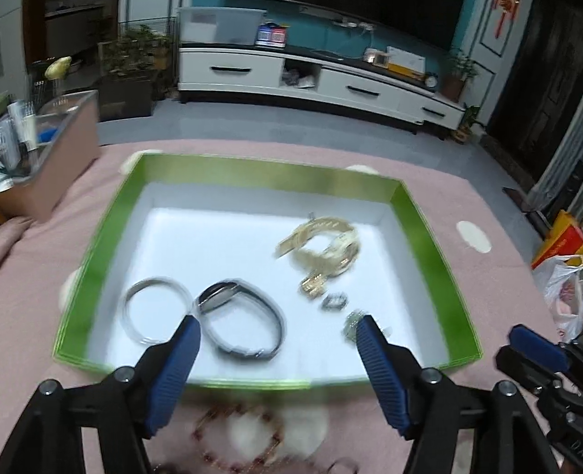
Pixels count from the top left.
(1) Ranking point (x=88, y=51) and point (x=127, y=87) by distance from the camera, which comes out farther?
Solution: point (x=88, y=51)
(2) How far is point (x=353, y=247) from where the picture was taken, in inches?
Solution: around 10 in
(3) Compared with point (x=337, y=100), is point (x=409, y=418) farther from the camera? Return a boolean.
Solution: false
(4) Give me the depth of point (x=257, y=408). (in inches)
Solution: around 7 in
(5) Find the depth of point (x=425, y=190). (in inches)
Solution: around 17 in
